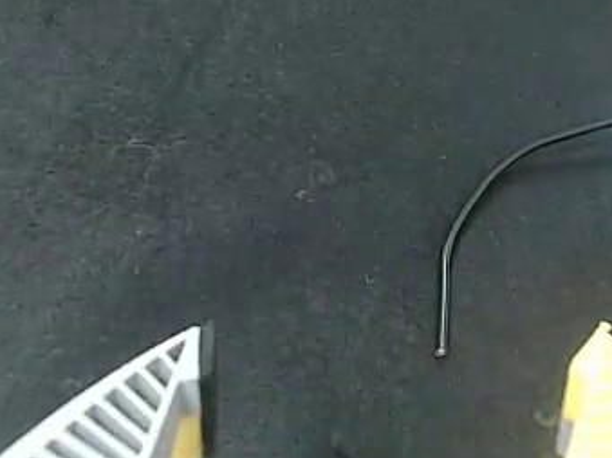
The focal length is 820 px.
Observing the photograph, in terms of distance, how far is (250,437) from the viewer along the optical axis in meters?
0.21

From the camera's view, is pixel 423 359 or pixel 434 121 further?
pixel 434 121

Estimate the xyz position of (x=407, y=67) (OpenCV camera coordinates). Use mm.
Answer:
(37, -59, 303)

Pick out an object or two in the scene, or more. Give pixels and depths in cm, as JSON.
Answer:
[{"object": "black cloth table cover", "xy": [20, 56], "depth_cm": 26.2}]

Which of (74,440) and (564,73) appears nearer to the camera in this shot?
(74,440)

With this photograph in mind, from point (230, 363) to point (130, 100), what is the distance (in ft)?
0.31

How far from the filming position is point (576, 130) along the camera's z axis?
301 mm

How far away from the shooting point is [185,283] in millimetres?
234

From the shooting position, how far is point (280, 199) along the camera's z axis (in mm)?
258

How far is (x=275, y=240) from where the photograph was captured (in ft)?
0.82

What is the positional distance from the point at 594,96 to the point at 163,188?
0.17 metres

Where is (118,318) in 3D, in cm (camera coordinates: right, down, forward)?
(-5.1, 2.5, 22.3)

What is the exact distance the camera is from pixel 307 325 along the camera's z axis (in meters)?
0.24

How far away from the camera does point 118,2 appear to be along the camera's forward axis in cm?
28.5

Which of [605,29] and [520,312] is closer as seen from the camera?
[520,312]

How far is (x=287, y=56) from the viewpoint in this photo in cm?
29.1

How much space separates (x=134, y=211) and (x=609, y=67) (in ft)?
0.66

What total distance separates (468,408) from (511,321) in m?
0.03
